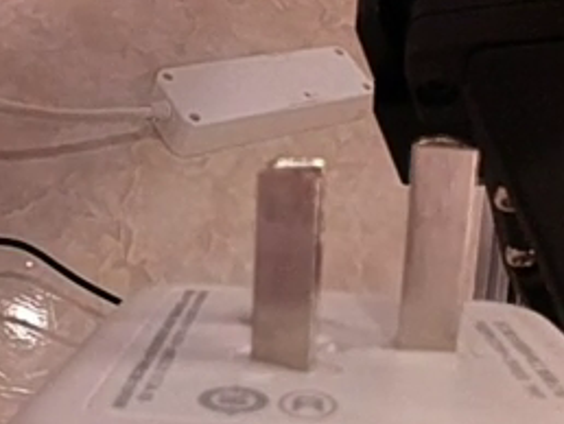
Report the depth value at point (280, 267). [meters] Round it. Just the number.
0.07
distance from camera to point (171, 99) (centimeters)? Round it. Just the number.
47
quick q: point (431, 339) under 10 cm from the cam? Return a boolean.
true
